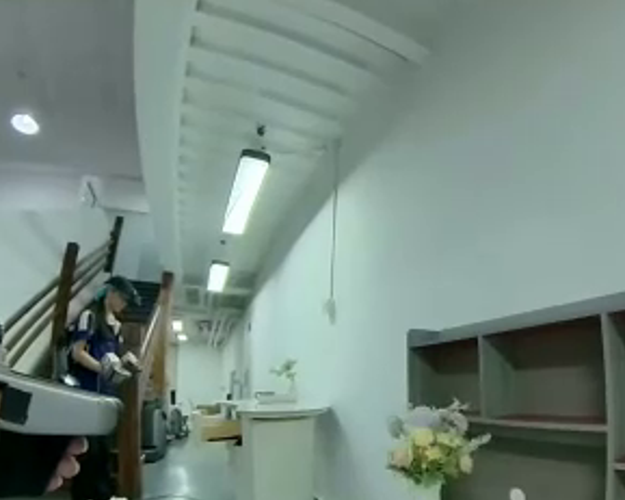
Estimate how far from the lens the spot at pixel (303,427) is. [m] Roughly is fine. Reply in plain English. The depth of the spot at pixel (303,427) is 1.30m.
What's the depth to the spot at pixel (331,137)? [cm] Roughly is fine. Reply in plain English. The camera sees the spot at pixel (331,137) at a depth of 250cm.
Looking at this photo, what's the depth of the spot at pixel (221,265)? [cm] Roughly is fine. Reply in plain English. The estimated depth of the spot at pixel (221,265) from the camera is 405cm.
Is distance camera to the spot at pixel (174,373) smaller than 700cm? Yes
